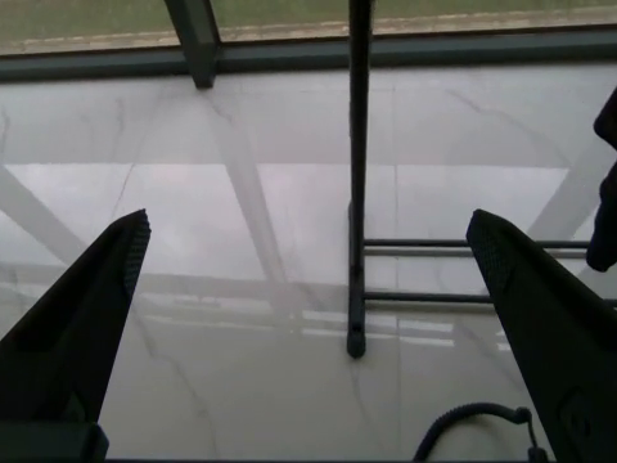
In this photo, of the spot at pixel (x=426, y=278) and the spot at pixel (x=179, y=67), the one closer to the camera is the spot at pixel (x=426, y=278).
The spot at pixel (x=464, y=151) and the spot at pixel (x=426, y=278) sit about 40.8 cm from each other.
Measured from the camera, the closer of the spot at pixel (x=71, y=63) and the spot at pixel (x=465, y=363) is the spot at pixel (x=465, y=363).
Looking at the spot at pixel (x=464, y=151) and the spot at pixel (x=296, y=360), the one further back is the spot at pixel (x=464, y=151).
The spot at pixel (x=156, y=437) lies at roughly 83.0 cm from the camera.
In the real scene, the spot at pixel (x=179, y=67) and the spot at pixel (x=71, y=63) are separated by 39.2 cm, point to point.
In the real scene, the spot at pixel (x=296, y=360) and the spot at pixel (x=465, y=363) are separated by 35.2 cm, point to point.
